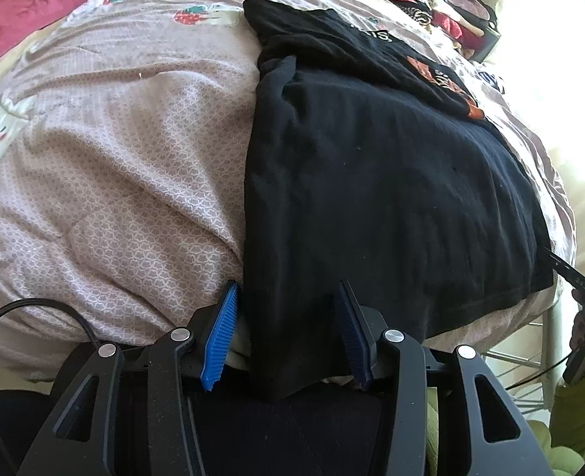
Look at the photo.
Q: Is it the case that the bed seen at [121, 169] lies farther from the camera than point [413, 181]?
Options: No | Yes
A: No
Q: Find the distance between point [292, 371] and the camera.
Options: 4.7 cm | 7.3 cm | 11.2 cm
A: 11.2 cm
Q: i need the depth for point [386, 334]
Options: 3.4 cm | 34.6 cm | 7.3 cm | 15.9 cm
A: 7.3 cm
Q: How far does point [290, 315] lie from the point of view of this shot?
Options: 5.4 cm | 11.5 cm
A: 11.5 cm
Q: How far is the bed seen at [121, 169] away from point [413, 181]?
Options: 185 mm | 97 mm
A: 185 mm
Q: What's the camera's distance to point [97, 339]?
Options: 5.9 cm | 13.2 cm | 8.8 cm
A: 8.8 cm
